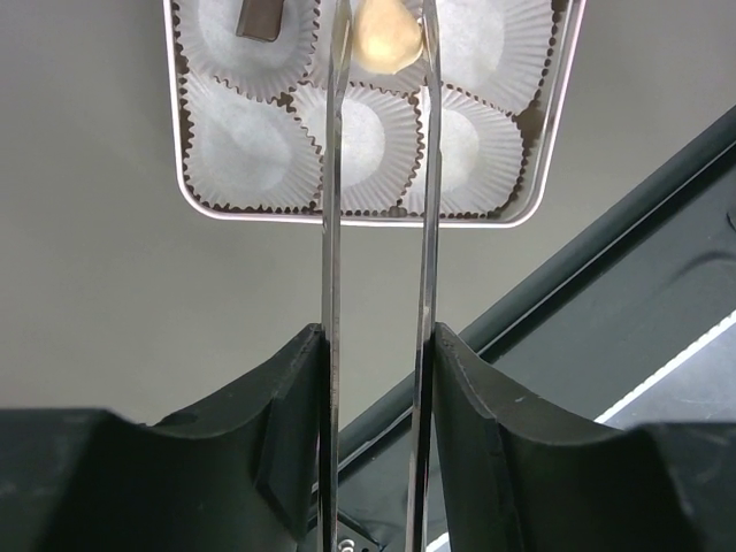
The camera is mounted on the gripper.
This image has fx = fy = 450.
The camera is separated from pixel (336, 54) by 21.2 cm.
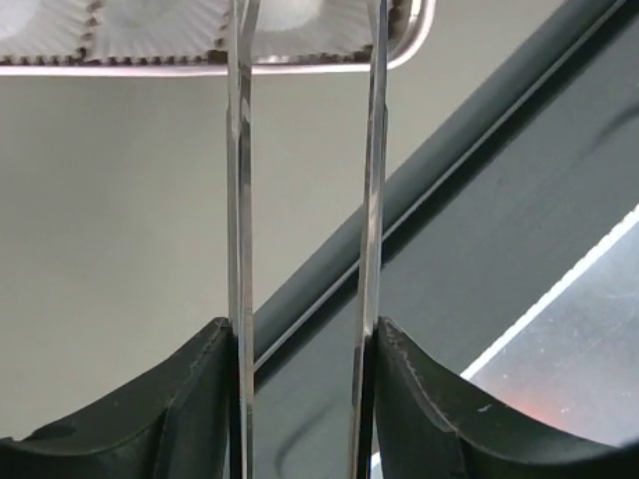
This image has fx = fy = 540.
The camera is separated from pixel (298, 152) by 26.3 cm.
